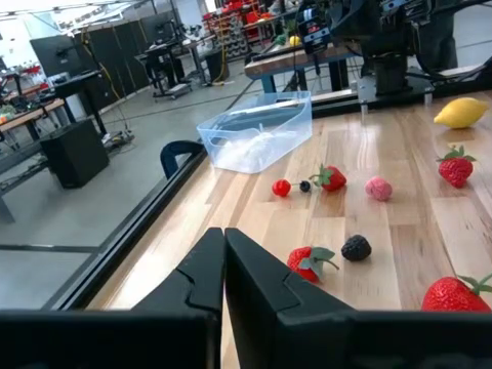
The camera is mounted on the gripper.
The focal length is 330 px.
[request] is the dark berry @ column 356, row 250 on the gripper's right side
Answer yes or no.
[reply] yes
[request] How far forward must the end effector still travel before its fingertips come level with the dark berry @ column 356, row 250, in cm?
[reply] 17.4 cm
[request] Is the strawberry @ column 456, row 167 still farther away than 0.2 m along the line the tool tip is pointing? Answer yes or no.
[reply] yes
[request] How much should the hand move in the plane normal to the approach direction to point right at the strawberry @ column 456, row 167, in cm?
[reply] right 27.4 cm, then down 4.7 cm
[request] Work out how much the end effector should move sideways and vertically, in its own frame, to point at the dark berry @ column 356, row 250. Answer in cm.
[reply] right 13.7 cm, then down 10.5 cm
